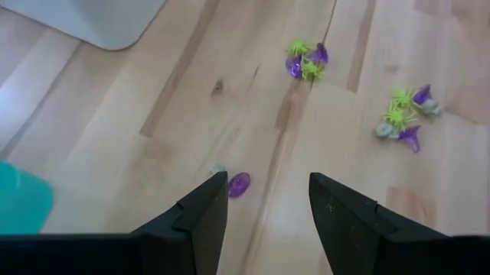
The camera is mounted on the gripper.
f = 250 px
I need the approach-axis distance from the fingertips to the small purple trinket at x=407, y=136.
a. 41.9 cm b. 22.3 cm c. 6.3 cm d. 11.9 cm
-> d
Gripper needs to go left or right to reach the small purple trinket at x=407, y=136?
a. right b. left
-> a
